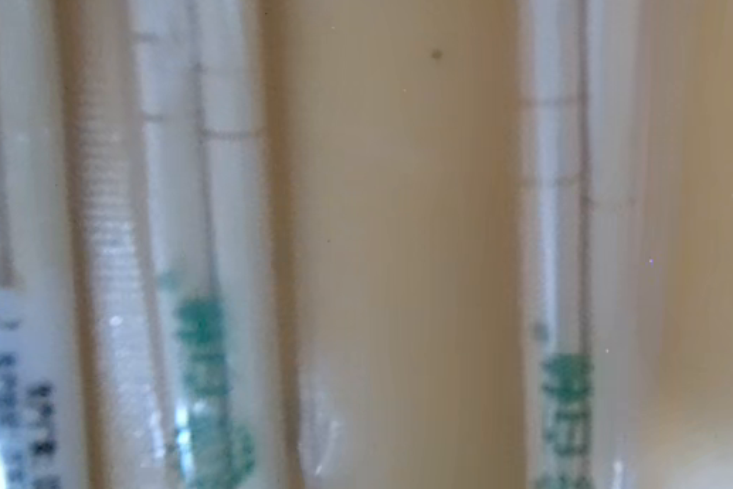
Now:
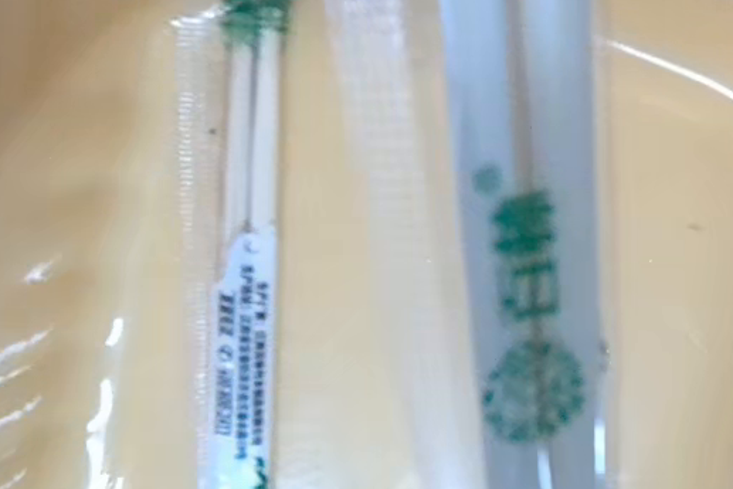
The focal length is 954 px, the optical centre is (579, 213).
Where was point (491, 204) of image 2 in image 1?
moved
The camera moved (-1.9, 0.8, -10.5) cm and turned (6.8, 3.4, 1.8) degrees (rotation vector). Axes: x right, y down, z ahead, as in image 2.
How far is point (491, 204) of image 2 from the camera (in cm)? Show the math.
Match in image 1: it moved, so can't triangulate
Depth by eye ≈ 7.2 cm
